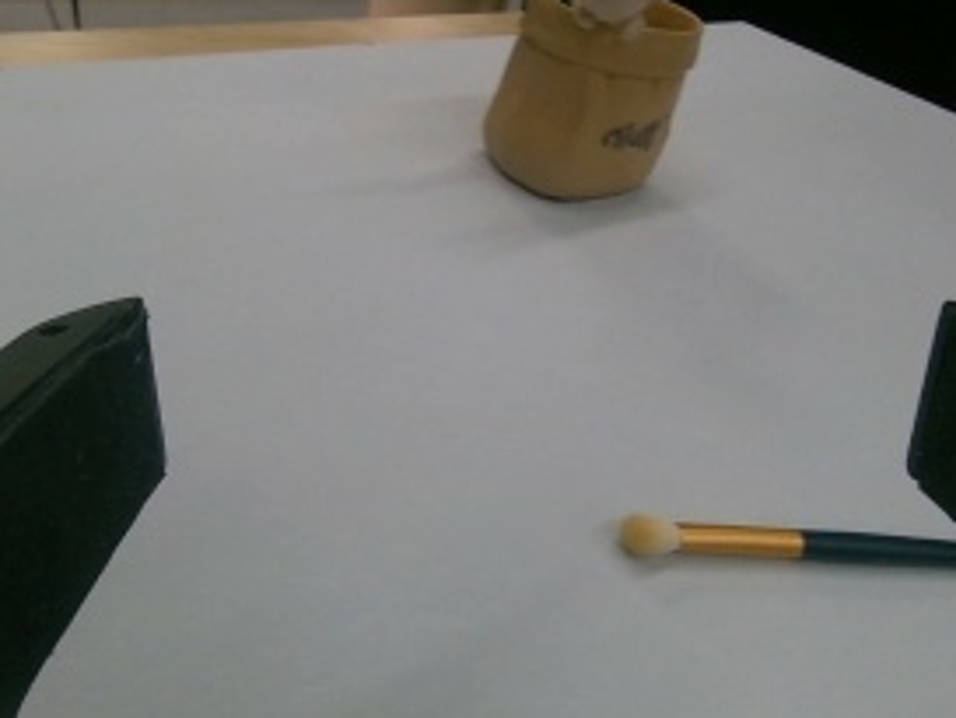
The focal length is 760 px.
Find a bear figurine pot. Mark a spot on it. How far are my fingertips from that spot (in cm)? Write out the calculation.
Where the fingertips would meet: at (519, 365), depth ≈ 11.4 cm
Bear figurine pot: at (576, 127), depth ≈ 31.5 cm
Forward = object depth − fingertip depth = 31.5 − 11.4 = 20.1 cm
Right of the fingertips ≈ 4.1 cm
Down from the fingertips ≈ -8.5 cm
Straight-line distance = √(forward² + right² + down²) = √(20.1² + 4.1² + (-8.5)²) = 22.2 cm
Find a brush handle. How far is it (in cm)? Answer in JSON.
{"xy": [835, 548], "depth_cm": 19.8}
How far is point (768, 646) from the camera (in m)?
0.18
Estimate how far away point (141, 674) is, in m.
0.15
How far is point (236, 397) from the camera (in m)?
0.21
